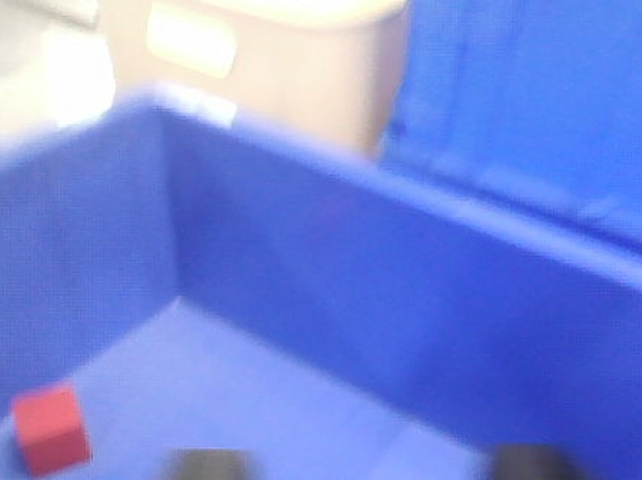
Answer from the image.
Need the red cube at x=46, y=416's length. I need it in cm.

about 5.0 cm

What's the distance from my viewpoint to the red cube at x=46, y=416, in cm?

about 43.5 cm

